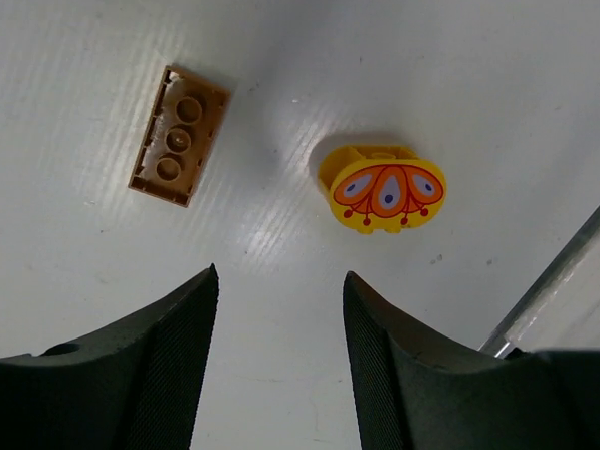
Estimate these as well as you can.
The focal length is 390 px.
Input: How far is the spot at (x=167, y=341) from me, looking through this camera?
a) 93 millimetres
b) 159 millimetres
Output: a) 93 millimetres
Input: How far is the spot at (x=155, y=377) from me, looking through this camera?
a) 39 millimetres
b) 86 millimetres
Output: b) 86 millimetres
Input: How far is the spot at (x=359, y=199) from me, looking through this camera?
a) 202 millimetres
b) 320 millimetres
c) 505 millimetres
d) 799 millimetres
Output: a) 202 millimetres
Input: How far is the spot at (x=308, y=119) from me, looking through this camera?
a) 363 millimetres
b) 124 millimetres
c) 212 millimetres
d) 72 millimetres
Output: c) 212 millimetres
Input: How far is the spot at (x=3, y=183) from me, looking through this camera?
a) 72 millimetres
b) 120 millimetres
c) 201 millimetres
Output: c) 201 millimetres
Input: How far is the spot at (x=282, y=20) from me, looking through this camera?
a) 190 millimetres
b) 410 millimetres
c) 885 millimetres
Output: a) 190 millimetres
